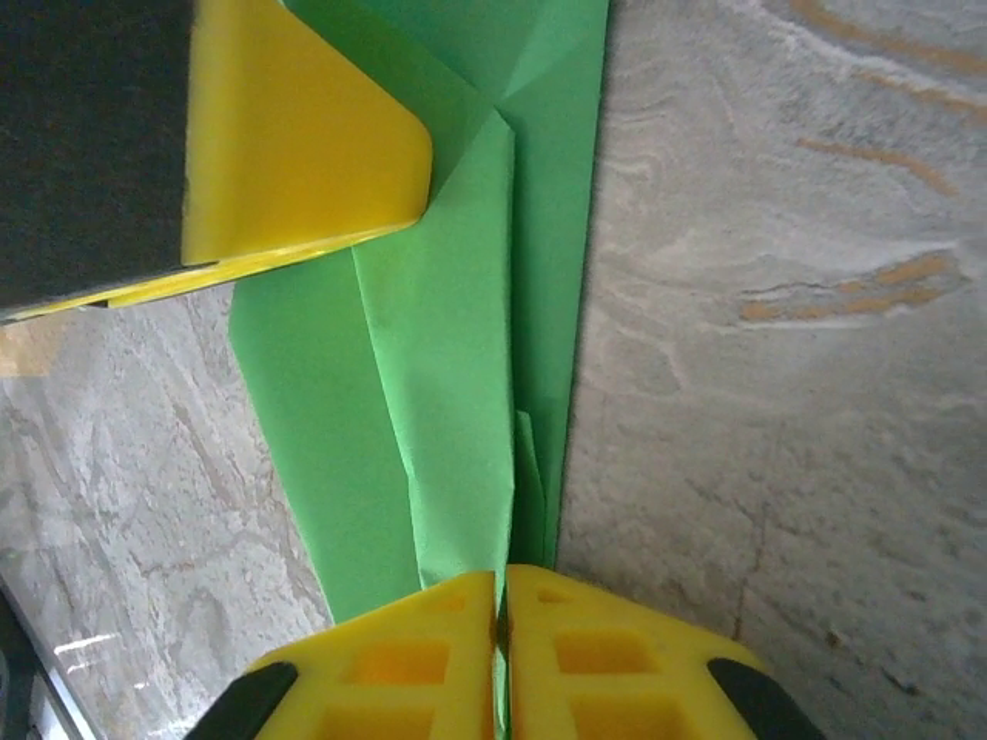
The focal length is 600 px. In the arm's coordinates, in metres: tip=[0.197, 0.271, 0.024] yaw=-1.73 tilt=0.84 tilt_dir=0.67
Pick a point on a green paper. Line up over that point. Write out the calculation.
Green paper: pixel (398, 478)
Going straight down, the gripper lands at: (539, 585)
Offset right in the image ≈ -0.031 m
Offset up in the image ≈ 0.017 m
Image right, in the arm's axes = (cos(yaw), sin(yaw)) = (cos(-1.73), sin(-1.73)) = (-0.159, -0.987)
Image up, in the arm's axes = (-sin(yaw), cos(yaw)) = (0.987, -0.159)
Move = offset right · image right + offset up · image up = -0.031 · (-0.159, -0.987) + 0.017 · (0.987, -0.159) = (0.022, 0.028) m
Target = tip + move = (0.197, 0.271) + (0.022, 0.028) = (0.219, 0.299) m
Length of the move = √(0.022² + 0.028²) = 0.036 m
Lined up before moving (within 0.02 m)? 0.036 ≥ 0.02, so no
